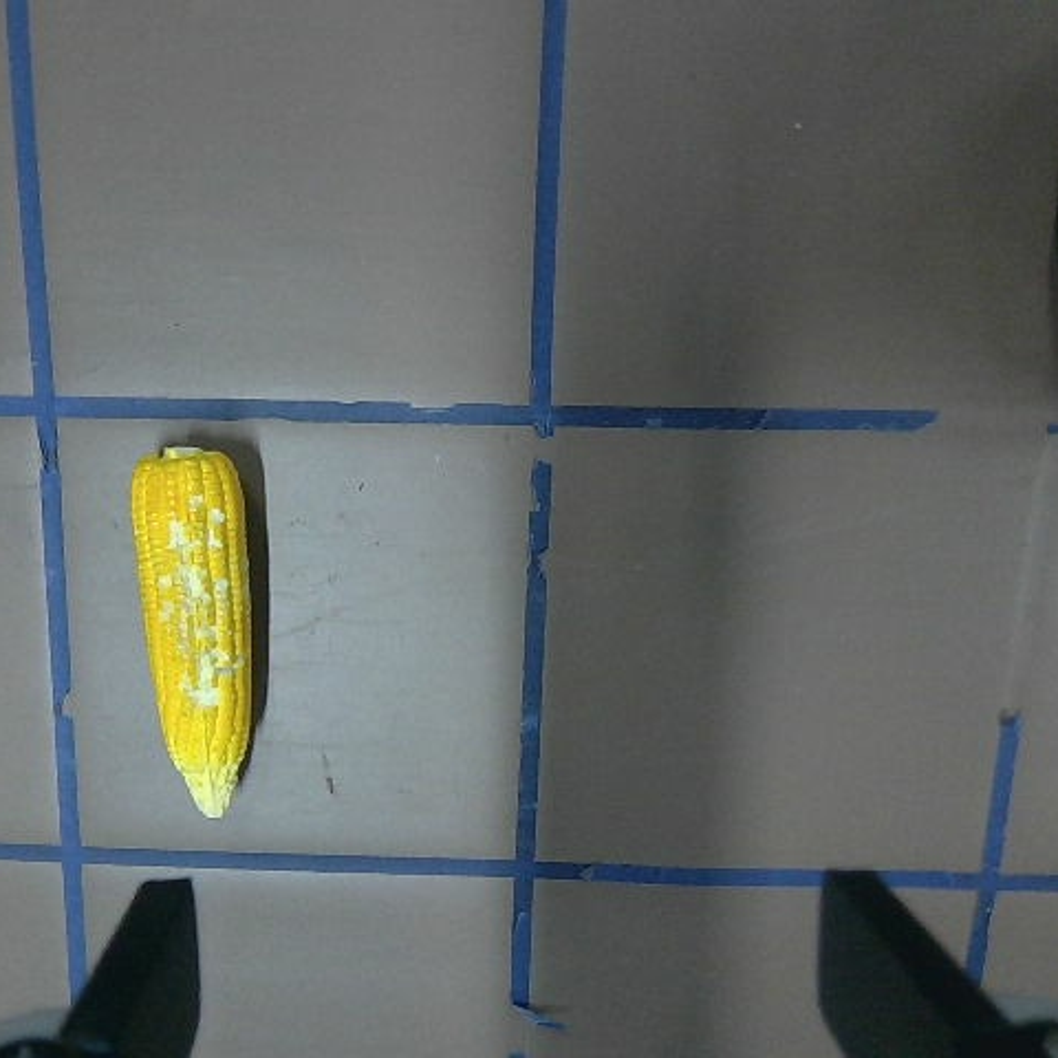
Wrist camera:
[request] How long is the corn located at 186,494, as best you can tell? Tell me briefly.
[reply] Maybe 18.2 centimetres.
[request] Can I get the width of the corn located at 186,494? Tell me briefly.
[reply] Something like 4.7 centimetres.
